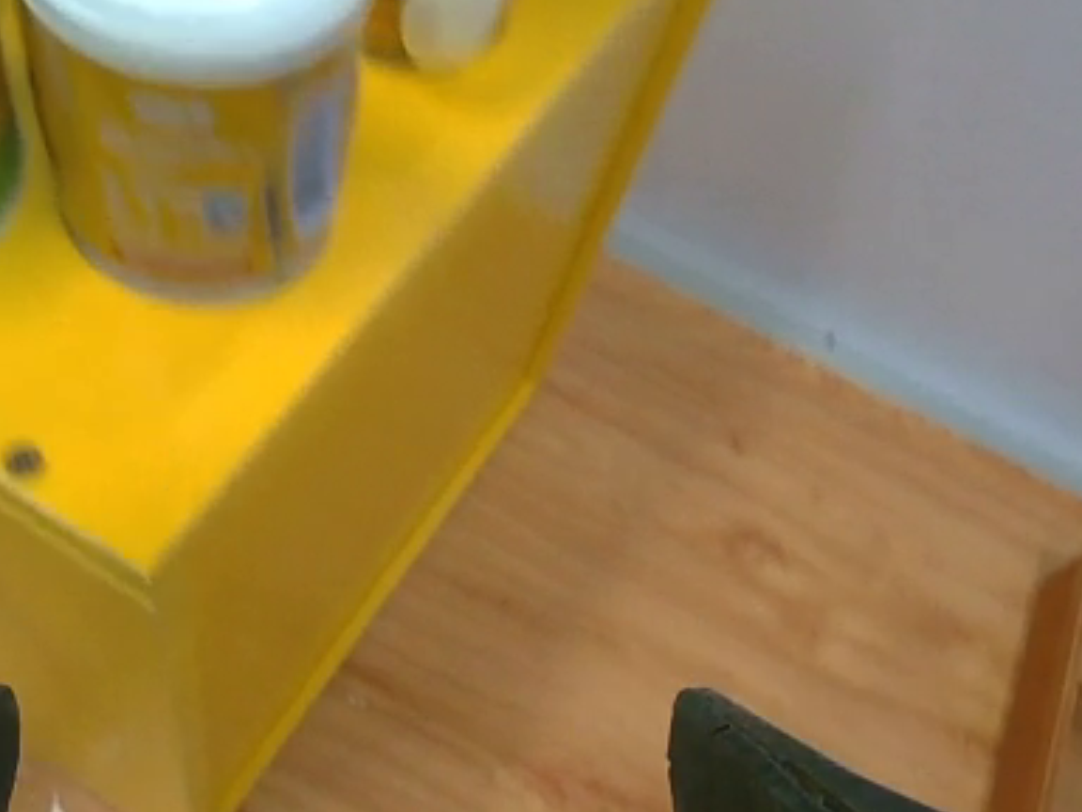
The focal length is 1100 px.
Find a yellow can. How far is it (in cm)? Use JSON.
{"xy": [193, 88], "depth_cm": 19.1}
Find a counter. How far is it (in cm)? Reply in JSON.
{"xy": [201, 441], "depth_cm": 23.3}
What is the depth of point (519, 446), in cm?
65.4
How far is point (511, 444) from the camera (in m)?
0.654
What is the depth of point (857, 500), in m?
0.670
